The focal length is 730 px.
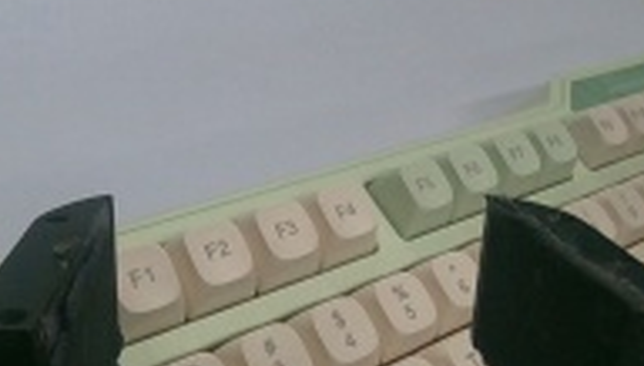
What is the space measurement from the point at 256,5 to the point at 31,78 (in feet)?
0.35

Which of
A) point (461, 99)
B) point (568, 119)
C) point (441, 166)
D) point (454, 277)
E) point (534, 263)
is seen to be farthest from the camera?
point (461, 99)

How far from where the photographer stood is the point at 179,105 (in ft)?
0.81

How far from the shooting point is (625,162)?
0.26 m

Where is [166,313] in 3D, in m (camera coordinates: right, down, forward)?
(-0.032, 0.027, 0.147)

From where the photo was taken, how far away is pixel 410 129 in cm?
28.2

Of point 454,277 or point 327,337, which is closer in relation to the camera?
point 327,337

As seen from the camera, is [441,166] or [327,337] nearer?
[327,337]

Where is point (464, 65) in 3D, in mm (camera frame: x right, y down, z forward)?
(59, -49, 326)

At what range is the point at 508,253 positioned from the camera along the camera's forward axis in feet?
0.33

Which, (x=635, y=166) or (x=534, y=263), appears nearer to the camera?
(x=534, y=263)

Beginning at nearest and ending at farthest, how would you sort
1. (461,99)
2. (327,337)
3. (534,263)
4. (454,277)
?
(534,263), (327,337), (454,277), (461,99)

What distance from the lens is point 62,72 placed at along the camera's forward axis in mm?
236

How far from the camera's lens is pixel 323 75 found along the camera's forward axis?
0.937ft

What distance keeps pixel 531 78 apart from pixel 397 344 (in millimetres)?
202

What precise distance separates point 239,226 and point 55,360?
0.10 m

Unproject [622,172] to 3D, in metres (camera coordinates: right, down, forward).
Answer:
(0.096, -0.003, 0.251)

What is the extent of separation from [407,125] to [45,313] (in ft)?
0.73

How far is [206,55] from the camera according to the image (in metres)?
0.27

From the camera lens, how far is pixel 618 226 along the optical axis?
224 millimetres

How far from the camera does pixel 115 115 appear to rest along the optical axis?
0.759 ft

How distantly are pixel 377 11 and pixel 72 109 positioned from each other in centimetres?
15.5

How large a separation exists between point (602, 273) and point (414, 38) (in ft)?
0.83
